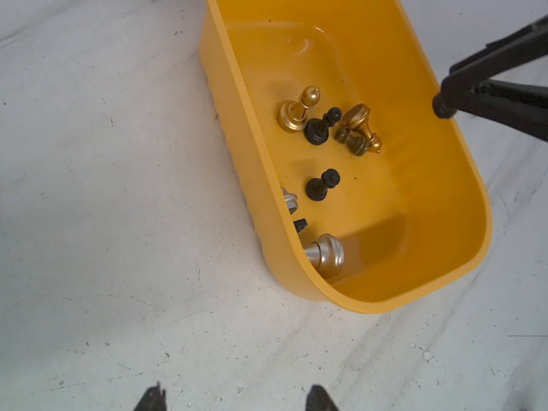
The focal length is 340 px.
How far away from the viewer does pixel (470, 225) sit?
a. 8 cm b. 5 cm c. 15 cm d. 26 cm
d
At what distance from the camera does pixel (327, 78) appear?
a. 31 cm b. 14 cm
a
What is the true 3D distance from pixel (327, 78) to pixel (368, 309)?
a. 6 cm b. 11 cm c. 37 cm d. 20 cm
d
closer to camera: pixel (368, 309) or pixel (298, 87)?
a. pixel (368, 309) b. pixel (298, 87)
a
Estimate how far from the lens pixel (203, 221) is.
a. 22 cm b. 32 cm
a
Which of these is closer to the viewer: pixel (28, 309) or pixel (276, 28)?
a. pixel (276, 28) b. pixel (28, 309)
b
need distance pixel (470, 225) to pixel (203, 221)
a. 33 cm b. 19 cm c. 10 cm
b
